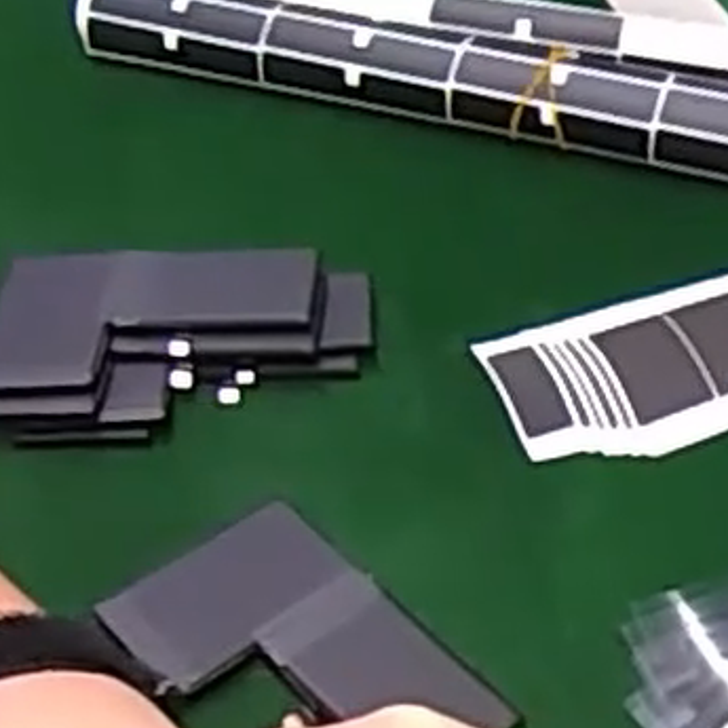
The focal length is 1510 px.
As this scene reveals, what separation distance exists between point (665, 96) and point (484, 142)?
0.223 ft

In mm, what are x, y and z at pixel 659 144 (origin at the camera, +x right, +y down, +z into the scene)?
(98, -73, 498)

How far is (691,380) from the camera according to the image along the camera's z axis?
1.404ft

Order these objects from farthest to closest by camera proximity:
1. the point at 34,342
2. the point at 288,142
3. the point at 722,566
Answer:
the point at 288,142
the point at 34,342
the point at 722,566

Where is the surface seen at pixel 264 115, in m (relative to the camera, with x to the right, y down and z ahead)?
(-0.036, -0.091, 0.558)

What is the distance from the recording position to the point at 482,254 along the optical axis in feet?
1.579

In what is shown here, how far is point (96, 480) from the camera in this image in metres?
0.435

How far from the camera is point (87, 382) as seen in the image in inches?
16.97

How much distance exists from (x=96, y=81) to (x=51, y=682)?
33.4cm

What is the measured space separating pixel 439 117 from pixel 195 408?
0.150 m

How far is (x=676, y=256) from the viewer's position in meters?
0.461

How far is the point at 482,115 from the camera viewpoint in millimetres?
519

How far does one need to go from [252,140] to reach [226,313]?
0.125m

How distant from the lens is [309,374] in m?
0.447

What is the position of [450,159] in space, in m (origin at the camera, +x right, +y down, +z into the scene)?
(0.031, -0.072, 0.532)

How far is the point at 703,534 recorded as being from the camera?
0.405 meters

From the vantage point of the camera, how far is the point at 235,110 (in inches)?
22.07

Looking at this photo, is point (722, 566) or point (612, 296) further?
point (612, 296)

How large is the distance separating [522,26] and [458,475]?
196 mm

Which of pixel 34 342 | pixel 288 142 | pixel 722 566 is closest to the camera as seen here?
pixel 722 566

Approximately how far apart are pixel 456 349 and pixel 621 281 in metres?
0.055

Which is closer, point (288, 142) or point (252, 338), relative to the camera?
point (252, 338)

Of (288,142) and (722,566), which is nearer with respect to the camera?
(722,566)
